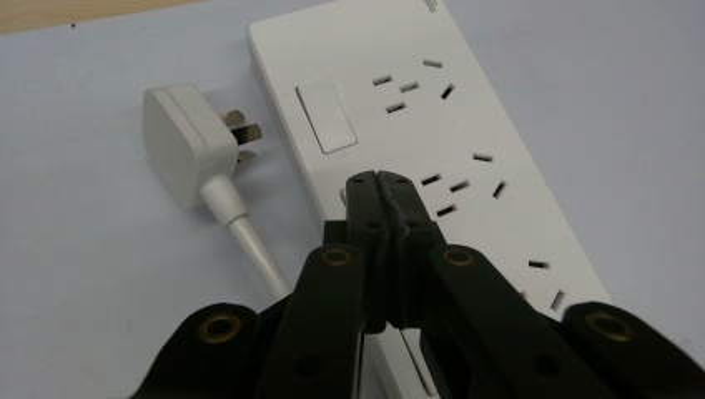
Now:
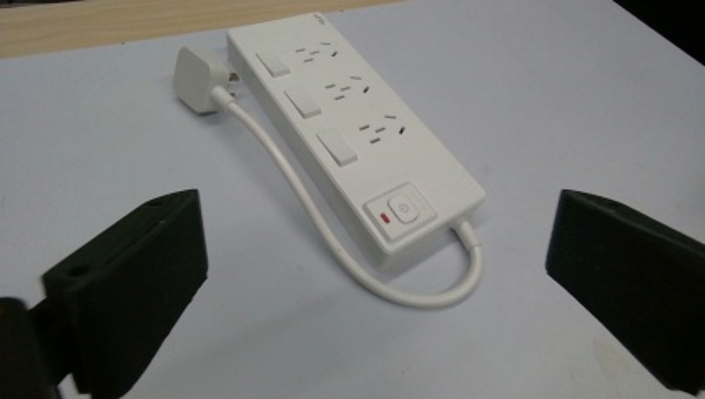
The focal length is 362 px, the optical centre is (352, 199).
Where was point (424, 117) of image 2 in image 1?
[585, 217]
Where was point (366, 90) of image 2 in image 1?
[499, 191]
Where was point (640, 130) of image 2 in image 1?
out of view
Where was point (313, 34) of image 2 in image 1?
[411, 37]
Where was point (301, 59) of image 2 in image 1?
[383, 104]
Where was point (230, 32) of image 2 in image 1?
[252, 32]
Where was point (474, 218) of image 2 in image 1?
out of view
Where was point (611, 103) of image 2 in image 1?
out of view
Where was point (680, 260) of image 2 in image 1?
on the gripper
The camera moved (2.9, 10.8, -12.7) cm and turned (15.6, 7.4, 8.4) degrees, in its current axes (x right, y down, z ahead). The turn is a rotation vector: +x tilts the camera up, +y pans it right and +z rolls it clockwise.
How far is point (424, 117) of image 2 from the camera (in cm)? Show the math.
Same point in image 1: (585, 217)
Lens distortion: small
With the camera's turn undone = (585, 217) rotated by (-15.6, -7.4, -8.4) degrees = (538, 284)
Parallax in y = 284 - 117 = 167 px
Pixels from centre = 284 - 199 = 85 px
Depth = (focal length * move down - pixels from centre * move ahead) / parallax = (362 * 10.8 - 85 * (-12.7)) / 167 = (3909.6 - (-1079.5)) / 167 = 4989.1 / 167 = 29.9 cm
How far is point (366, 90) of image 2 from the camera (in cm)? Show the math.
Same point in image 1: (499, 191)
Lens distortion: small
With the camera's turn undone = (499, 191) rotated by (-15.6, -7.4, -8.4) degrees = (454, 271)
Parallax in y = 271 - 90 = 181 px
Pixels from centre = 271 - 199 = 72 px
Depth = (focal length * move down - pixels from centre * move ahead) / parallax = (362 * 10.8 - 72 * (-12.7)) / 181 = (3909.6 - (-914.4)) / 181 = 4824 / 181 = 26.7 cm
